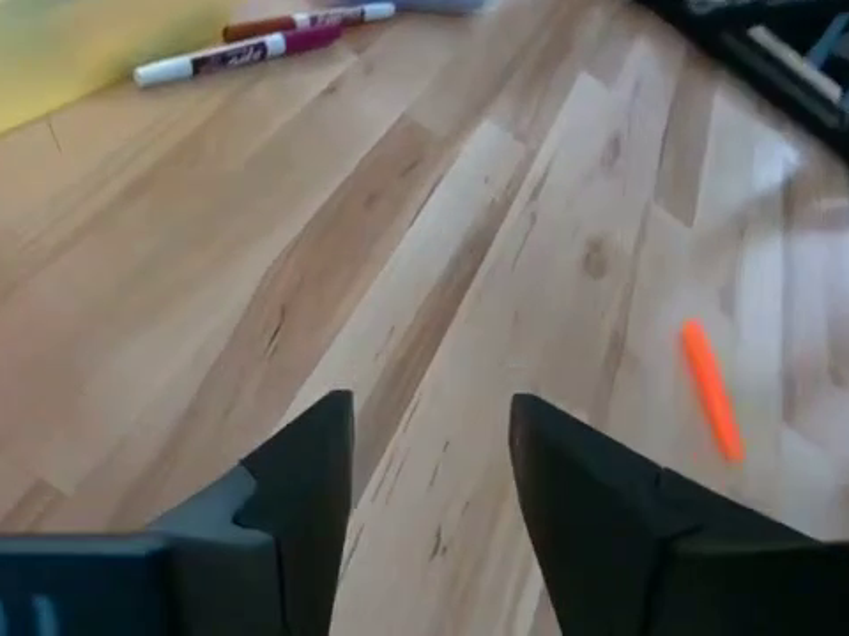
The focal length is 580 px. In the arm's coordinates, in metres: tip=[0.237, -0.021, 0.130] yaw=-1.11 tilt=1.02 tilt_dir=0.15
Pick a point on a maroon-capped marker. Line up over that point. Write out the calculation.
Maroon-capped marker: pixel (289, 43)
Spot straight below the gripper: (259, 557)
Gap right in the image ≈ -0.025 m, after correcting for the viewing angle (in raw pixels, the point is right of the landing spot)
Gap up in the image ≈ 0.270 m
Image right, in the arm's axes = (cos(yaw), sin(yaw)) = (cos(-1.11), sin(-1.11)) = (0.445, -0.896)
Image up, in the arm's axes = (-sin(yaw), cos(yaw)) = (0.896, 0.445)
Move = gap right * image right + gap up * image up = -0.025 * (0.445, -0.896) + 0.270 * (0.896, 0.445) = (0.231, 0.143) m
New position = tip + move = (0.237, -0.021) + (0.231, 0.143) = (0.468, 0.122) m
Length of the move = sqrt(0.231^2 + 0.143^2) = 0.272 m
Lined up to begin with (within 0.02 m)? 0.272 >= 0.02, so no
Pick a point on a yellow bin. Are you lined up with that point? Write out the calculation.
Yellow bin: pixel (25, 53)
Spot straight below the gripper: (259, 557)
Gap right in the image ≈ -0.124 m
Gap up in the image ≈ 0.161 m
Image right, in the arm's axes = (cos(yaw), sin(yaw)) = (cos(-1.11), sin(-1.11)) = (0.445, -0.896)
Image up, in the arm's axes = (-sin(yaw), cos(yaw)) = (0.896, 0.445)
Move = gap right * image right + gap up * image up = -0.124 * (0.445, -0.896) + 0.161 * (0.896, 0.445) = (0.089, 0.183) m
New position = tip + move = (0.237, -0.021) + (0.089, 0.183) = (0.326, 0.162) m
Length of the move = sqrt(0.089^2 + 0.183^2) = 0.203 m
Lined up (within 0.02 m)? 0.203 >= 0.02, so no
